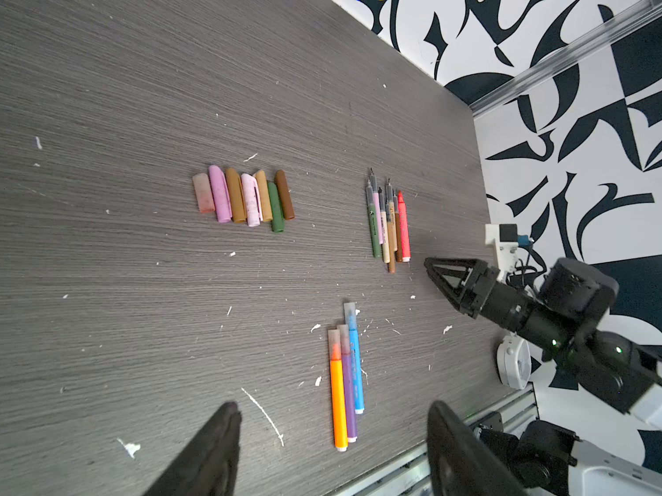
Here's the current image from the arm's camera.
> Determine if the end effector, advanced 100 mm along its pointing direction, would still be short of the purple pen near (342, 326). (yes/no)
yes
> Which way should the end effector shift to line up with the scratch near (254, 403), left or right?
Pretty sure it's left.
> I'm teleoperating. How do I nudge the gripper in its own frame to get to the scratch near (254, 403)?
The TCP reaches the scratch near (254, 403) after a tool-frame translation of 78 mm to the left, 188 mm down and 152 mm forward.
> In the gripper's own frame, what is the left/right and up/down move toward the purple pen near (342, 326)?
Move the gripper 19 mm to the right and 173 mm down.
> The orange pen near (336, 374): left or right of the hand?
Right for the orange pen near (336, 374).
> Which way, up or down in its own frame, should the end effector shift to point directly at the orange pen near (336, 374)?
Move down.
